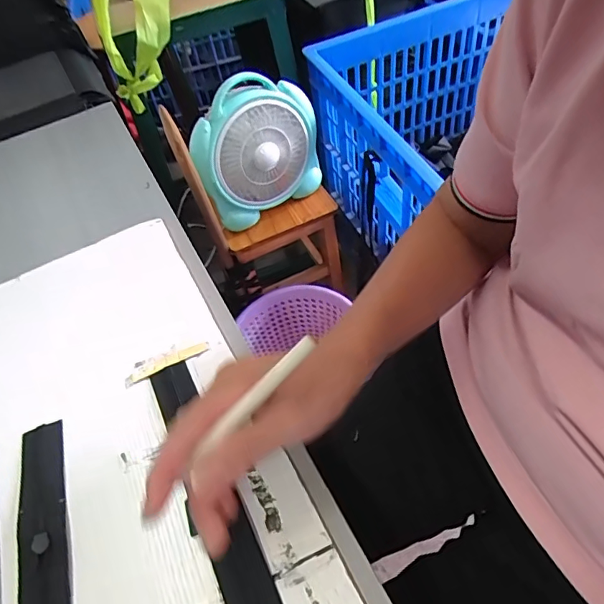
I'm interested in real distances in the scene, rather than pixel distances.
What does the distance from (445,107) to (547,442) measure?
1054mm

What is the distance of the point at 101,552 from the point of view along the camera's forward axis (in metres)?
0.325

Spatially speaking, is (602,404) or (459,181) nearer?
(602,404)

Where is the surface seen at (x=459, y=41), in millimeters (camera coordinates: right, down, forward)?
(352, -582, 1111)

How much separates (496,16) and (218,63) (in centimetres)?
94.6

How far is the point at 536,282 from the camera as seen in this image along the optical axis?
1.010 feet

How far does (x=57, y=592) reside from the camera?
0.313m

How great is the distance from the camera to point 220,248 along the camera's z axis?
3.069 feet

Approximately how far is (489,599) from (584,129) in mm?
418

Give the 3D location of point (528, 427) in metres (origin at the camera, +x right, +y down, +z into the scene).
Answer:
(0.169, 0.094, 0.371)

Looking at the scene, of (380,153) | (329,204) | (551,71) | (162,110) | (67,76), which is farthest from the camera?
(329,204)

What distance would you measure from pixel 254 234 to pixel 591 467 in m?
0.717

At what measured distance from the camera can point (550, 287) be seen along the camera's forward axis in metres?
0.295

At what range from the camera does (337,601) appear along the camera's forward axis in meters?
0.296

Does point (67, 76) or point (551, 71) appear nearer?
point (551, 71)

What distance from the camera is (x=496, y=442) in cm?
44.3

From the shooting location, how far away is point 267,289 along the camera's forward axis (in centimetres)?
103.1

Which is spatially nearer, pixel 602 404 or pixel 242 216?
pixel 602 404

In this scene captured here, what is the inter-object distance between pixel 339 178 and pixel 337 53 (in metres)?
0.259

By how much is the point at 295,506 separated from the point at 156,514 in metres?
0.100

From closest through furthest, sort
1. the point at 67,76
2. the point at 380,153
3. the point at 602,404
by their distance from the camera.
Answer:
the point at 602,404, the point at 67,76, the point at 380,153

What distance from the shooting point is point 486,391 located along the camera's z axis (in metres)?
0.423

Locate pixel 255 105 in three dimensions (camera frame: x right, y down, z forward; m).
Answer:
(-0.078, -0.330, 0.835)
